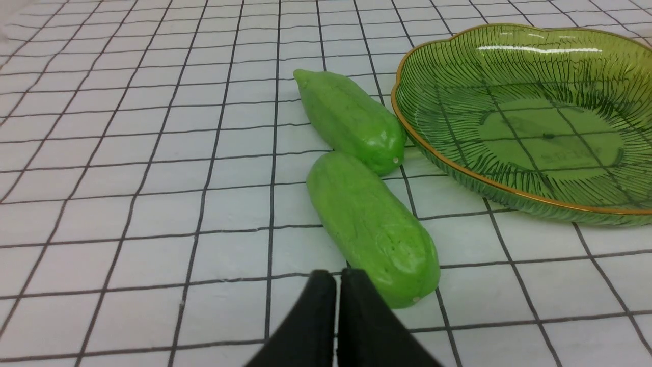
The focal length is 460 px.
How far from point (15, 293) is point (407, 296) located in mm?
228

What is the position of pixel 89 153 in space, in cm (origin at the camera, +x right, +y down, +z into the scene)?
(-19.1, -2.8, 37.1)

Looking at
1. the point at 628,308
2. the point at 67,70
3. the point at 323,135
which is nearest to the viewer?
the point at 628,308

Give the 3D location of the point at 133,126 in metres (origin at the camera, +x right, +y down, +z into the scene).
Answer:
(-0.167, -0.054, 0.396)

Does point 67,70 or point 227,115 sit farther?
point 67,70

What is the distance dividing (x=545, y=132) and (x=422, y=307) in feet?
0.659

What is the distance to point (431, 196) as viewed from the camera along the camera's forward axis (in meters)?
0.320

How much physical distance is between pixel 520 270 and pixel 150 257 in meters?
0.226

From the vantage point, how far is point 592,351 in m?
0.238

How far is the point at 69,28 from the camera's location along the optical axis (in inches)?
21.64

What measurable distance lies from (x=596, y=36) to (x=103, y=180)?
0.424 metres

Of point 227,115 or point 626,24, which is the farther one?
point 626,24

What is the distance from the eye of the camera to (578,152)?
13.89 inches

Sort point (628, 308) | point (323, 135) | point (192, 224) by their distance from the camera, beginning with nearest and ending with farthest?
1. point (628, 308)
2. point (192, 224)
3. point (323, 135)

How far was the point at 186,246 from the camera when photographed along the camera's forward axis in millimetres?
294

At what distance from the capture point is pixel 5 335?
0.250 metres

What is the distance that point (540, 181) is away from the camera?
1.085 feet

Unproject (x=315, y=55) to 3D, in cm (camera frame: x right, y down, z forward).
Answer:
(-1.3, -13.9, 48.0)

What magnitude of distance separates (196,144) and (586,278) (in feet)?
0.955

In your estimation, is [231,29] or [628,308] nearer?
[628,308]

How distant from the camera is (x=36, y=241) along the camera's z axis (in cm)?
30.2

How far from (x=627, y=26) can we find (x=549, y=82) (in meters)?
0.173

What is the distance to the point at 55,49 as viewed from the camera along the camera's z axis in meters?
0.513
